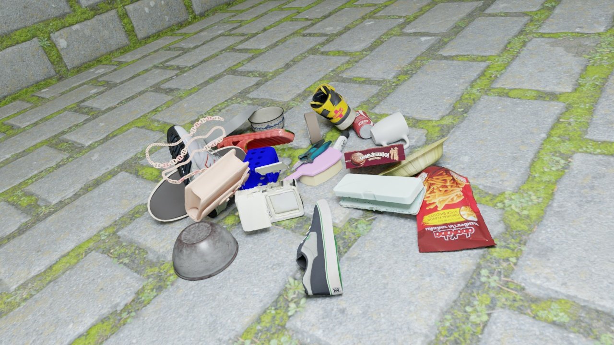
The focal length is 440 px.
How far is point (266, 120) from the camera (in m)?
1.369
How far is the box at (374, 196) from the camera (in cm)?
94.4
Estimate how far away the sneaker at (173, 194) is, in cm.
116.0
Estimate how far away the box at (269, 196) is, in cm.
94.8
